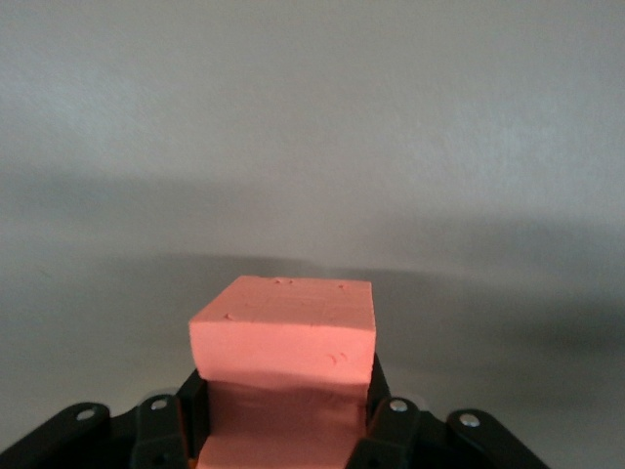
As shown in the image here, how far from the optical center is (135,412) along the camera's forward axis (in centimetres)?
11.6

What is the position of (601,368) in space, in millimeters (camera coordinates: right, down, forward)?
(205, 94, 270)

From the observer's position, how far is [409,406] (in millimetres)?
114

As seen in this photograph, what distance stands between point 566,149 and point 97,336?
0.34 metres

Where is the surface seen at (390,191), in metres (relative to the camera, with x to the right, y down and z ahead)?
(0.049, -0.030, 0.248)

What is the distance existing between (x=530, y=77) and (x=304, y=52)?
14.3 cm

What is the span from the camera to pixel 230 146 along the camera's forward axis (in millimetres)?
243

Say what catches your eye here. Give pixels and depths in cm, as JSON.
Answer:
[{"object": "orange block", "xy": [285, 337], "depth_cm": 12.0}]

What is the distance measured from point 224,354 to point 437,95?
20.3 cm

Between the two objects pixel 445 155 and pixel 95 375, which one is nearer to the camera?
pixel 445 155

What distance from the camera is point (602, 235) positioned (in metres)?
0.25

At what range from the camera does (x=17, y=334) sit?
0.27m

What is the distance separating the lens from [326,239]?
0.25 m

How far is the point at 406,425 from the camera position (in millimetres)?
105

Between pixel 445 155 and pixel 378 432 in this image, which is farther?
pixel 445 155

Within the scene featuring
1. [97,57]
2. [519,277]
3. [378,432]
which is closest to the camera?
[378,432]

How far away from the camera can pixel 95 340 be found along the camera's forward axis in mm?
266

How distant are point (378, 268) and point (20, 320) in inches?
9.97
